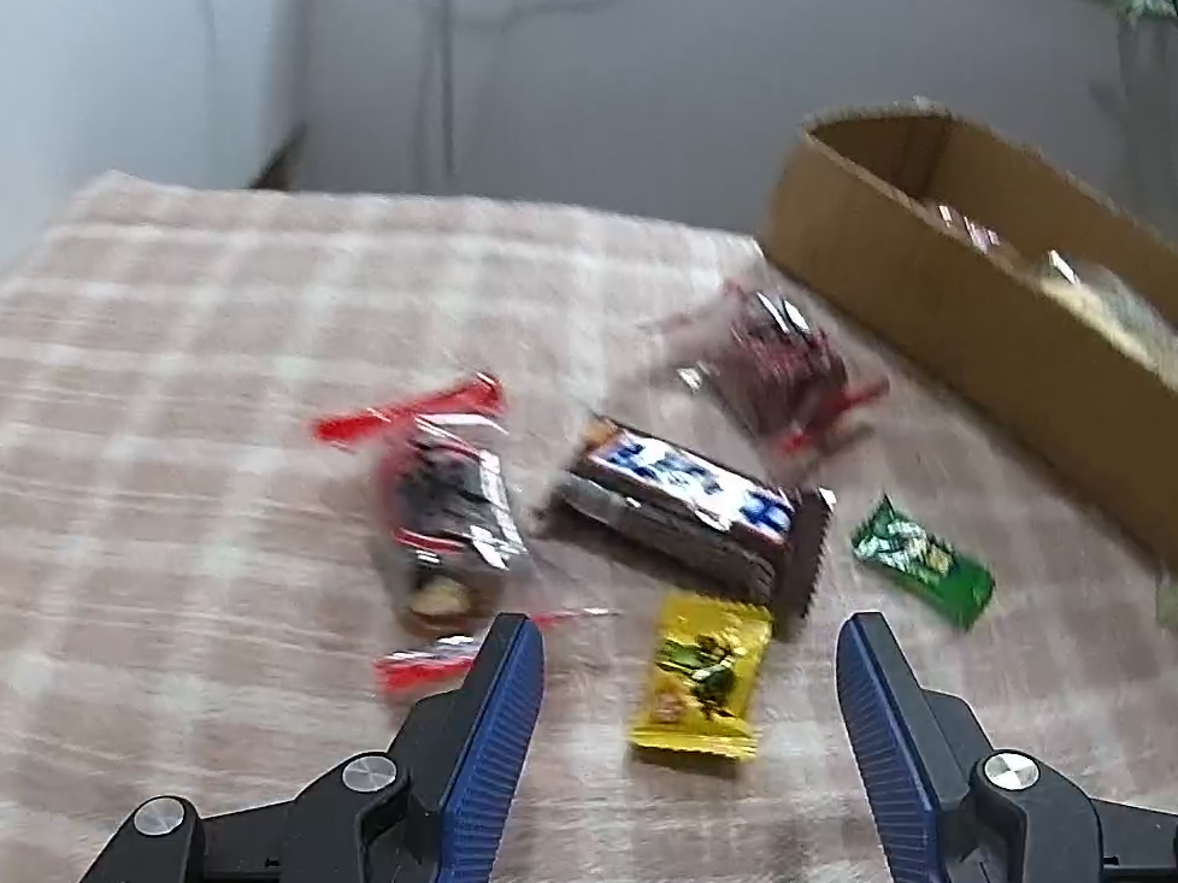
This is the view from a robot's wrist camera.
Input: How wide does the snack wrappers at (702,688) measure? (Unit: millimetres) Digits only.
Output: 25
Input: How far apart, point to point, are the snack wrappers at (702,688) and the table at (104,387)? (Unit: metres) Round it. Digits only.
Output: 0.21
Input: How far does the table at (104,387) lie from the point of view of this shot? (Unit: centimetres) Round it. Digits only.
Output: 18
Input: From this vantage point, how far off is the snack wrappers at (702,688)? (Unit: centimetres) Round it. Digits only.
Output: 16
